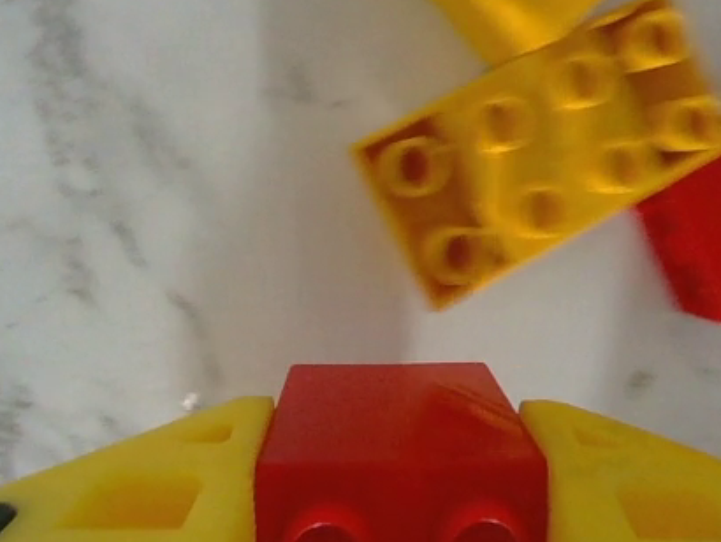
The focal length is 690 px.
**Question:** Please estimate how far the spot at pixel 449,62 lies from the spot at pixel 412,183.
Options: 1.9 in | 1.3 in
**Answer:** 1.3 in

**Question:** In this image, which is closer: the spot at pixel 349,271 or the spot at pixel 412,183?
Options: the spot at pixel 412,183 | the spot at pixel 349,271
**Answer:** the spot at pixel 412,183

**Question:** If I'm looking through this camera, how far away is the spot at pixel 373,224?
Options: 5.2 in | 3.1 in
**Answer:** 5.2 in

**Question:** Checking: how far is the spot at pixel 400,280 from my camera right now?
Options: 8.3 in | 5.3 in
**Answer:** 5.3 in

